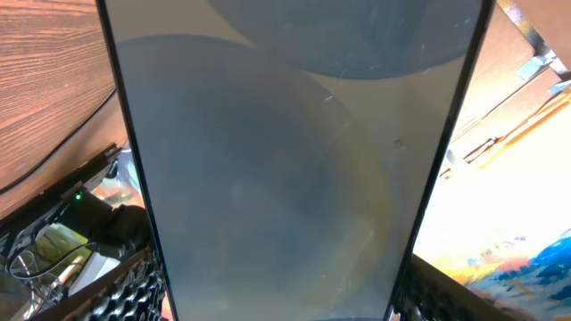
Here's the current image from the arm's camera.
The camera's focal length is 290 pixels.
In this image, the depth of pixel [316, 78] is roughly 0.063 m.
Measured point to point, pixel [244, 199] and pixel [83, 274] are 0.631 m apart.
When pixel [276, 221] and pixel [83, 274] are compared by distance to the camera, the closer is pixel [276, 221].
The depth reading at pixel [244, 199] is 0.076 m.
